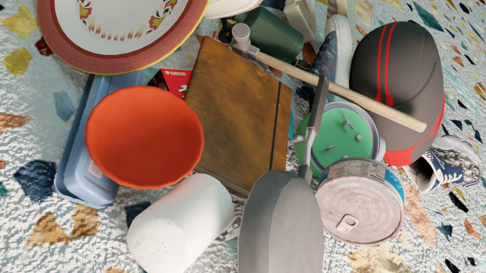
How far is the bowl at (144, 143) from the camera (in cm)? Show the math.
Edges: (84, 138), (204, 139)
Real size parallel to the image plane ~ 12.9 cm
Size in pixels = sqrt((204 - 84)**2 + (139 - 138)**2) = 120 px
Focal length ~ 540 px
Depth = focal length * real size / size in pixels = 540 * 12.9 / 120 = 58.0 cm
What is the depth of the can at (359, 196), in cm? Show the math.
Edges: (314, 196), (404, 196)
Real size parallel to the image plane ~ 12.8 cm
Size in pixels = 404 - 314 = 90 px
Depth = focal length * real size / size in pixels = 540 * 12.8 / 90 = 76.8 cm
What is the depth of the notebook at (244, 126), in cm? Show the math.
Edges: (227, 45), (228, 188)
Real size parallel to the image plane ~ 19.9 cm
Size in pixels = sqrt((228 - 227)**2 + (188 - 45)**2) = 143 px
Depth = focal length * real size / size in pixels = 540 * 19.9 / 143 = 75.1 cm
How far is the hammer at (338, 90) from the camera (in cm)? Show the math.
Edges: (232, 28), (419, 132)
Real size parallel to the image plane ~ 33.8 cm
Size in pixels = sqrt((419 - 232)**2 + (132 - 28)**2) = 214 px
Depth = focal length * real size / size in pixels = 540 * 33.8 / 214 = 85.3 cm
